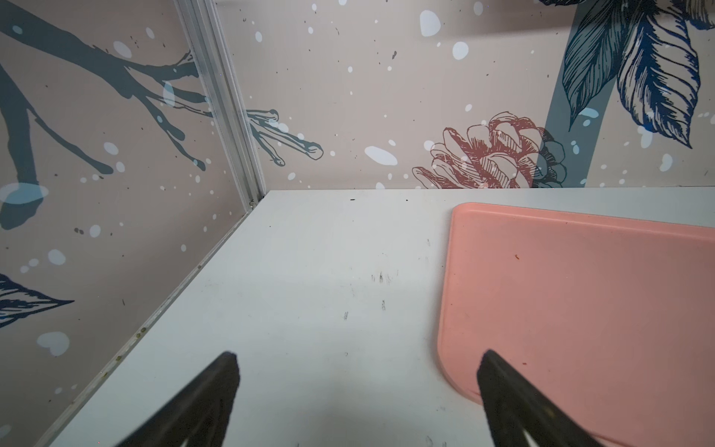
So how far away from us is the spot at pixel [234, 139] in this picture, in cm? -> About 47.0 cm.
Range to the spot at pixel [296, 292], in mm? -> About 286 mm.
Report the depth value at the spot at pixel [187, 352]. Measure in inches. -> About 9.3 in.
